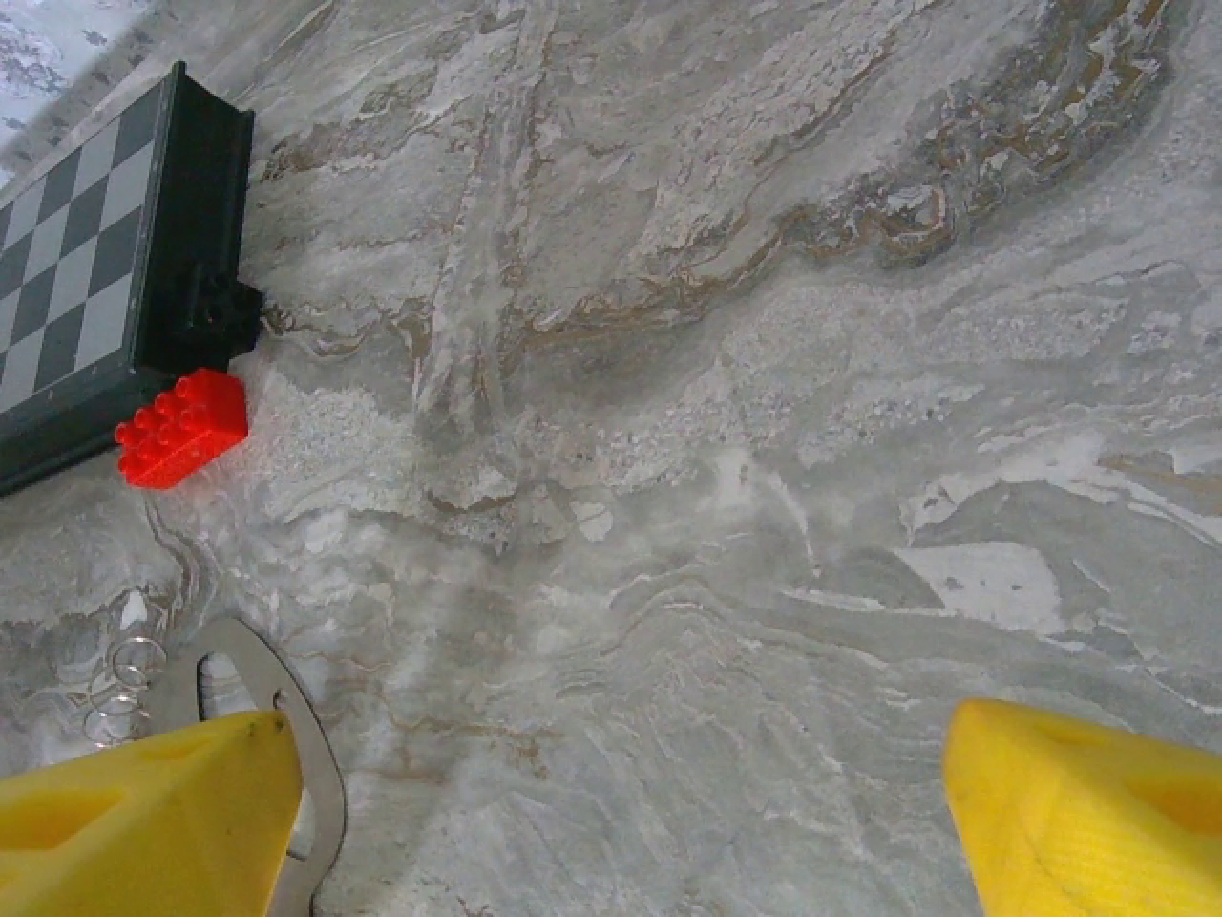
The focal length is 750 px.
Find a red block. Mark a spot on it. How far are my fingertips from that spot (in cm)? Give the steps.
Where the fingertips would meet: at (622, 742), depth ≈ 9.3 cm
Red block: at (180, 425), depth ≈ 32.7 cm
Forward = object depth - fingertip depth = 32.7 - 9.3 = 23.4 cm
Right of the fingertips ≈ -19.3 cm
Down from the fingertips ≈ -5.1 cm
Total distance = √(forward² + right² + down²) = √(23.4² + (-19.3)² + (-5.1)²) = 30.8 cm
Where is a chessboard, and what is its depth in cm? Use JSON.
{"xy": [86, 266], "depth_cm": 37.9}
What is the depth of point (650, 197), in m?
0.252
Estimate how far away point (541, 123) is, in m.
0.290
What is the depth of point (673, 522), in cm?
21.6
